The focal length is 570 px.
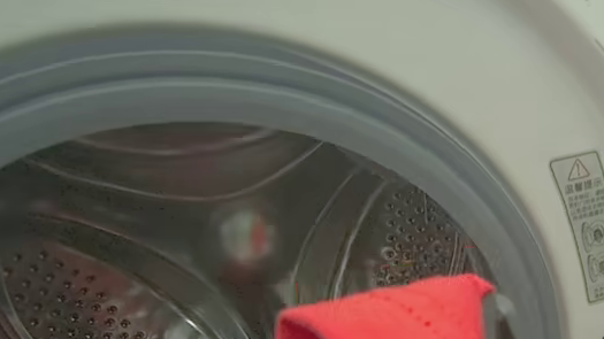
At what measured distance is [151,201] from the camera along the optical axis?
19.60 inches

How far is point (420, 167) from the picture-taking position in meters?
0.214

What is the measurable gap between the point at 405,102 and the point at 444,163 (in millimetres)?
28

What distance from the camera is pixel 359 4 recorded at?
0.658 feet

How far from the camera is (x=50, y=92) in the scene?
203 mm

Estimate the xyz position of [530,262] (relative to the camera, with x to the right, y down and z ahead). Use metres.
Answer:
(0.098, 0.041, 0.230)

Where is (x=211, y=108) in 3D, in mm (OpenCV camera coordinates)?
(-29, -20, 208)

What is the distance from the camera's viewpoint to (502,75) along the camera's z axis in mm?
211

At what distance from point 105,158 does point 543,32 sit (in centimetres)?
36.5

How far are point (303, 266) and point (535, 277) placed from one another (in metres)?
0.327

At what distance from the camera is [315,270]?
545 mm

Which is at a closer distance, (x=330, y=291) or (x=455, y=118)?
(x=455, y=118)

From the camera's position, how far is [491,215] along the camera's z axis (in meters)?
0.224

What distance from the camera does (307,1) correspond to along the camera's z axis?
0.200 meters

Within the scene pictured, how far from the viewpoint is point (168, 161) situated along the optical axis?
486 mm

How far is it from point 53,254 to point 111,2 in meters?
0.373

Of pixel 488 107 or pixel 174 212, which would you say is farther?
pixel 174 212

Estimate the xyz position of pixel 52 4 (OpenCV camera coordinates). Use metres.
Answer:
(-0.072, -0.049, 0.195)

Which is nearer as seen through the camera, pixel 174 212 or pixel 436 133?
pixel 436 133

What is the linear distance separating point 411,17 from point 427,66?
0.018 m

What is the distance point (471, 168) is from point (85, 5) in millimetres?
140
